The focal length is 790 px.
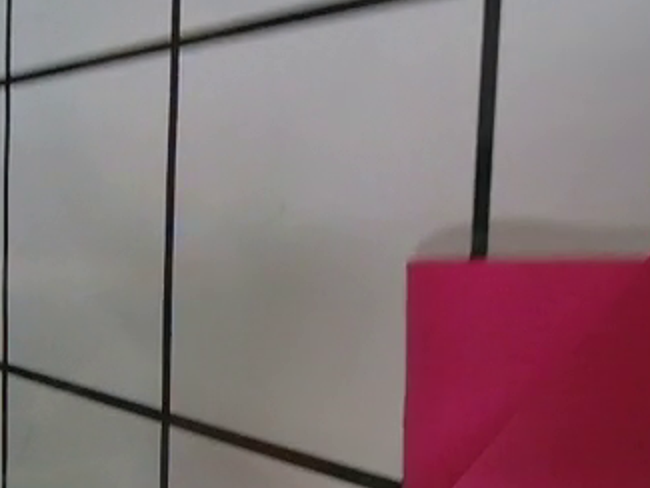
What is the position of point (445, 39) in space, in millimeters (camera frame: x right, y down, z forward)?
(23, -39, 153)

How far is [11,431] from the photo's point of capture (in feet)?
0.932

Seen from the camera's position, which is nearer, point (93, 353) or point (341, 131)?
point (341, 131)

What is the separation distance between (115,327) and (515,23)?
5.82 inches

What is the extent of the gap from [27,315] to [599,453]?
21.2 centimetres

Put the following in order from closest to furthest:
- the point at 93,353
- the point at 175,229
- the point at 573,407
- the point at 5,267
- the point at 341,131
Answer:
1. the point at 573,407
2. the point at 341,131
3. the point at 175,229
4. the point at 93,353
5. the point at 5,267

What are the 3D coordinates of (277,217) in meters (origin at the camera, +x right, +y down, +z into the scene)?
(-0.011, -0.006, 0.186)

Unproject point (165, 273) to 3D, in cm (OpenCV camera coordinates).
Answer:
(-4.3, 0.8, 21.8)

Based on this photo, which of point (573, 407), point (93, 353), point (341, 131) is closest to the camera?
point (573, 407)

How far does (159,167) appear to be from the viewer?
221 mm

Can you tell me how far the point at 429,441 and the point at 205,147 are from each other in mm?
98

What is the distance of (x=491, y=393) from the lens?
139 mm

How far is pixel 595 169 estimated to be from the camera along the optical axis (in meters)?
0.130

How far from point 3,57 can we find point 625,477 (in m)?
0.255

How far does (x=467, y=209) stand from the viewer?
0.148 meters

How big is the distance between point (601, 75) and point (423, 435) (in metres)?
0.074

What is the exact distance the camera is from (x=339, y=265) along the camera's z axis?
0.171 meters

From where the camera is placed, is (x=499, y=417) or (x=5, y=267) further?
(x=5, y=267)

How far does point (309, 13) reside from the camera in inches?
7.10

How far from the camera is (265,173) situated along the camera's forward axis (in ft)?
0.622

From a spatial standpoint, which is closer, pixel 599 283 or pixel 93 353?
pixel 599 283

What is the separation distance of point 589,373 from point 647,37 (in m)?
0.054

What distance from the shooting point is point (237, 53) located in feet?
0.651
